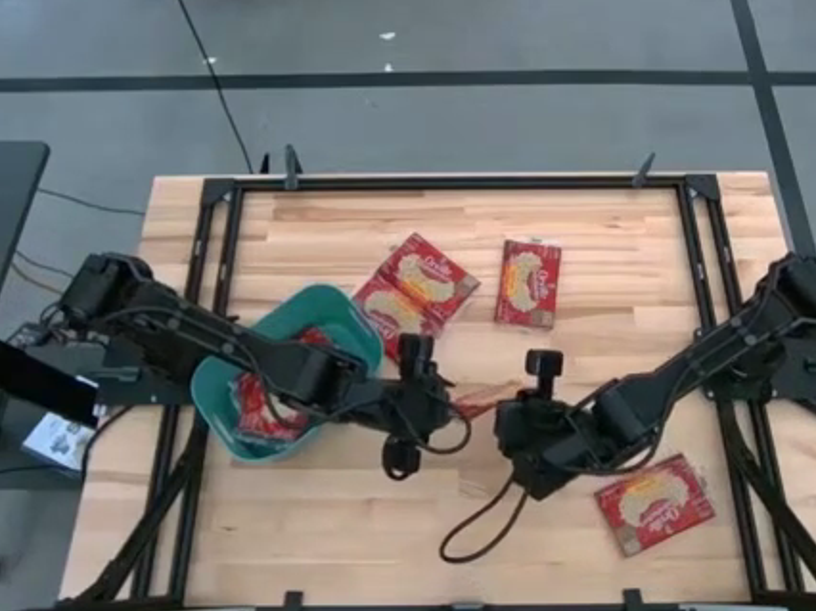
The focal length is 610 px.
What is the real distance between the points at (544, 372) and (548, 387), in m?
0.027
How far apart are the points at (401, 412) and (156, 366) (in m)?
0.427
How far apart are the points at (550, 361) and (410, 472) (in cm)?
23.1
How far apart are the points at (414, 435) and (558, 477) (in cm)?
21.0
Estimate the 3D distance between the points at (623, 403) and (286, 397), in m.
0.373
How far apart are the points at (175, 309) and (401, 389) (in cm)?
25.7
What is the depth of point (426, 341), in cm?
80.2
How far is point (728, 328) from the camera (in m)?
0.645
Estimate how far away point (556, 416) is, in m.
0.756
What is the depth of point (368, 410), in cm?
67.2
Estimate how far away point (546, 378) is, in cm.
80.2
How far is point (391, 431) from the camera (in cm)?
66.8
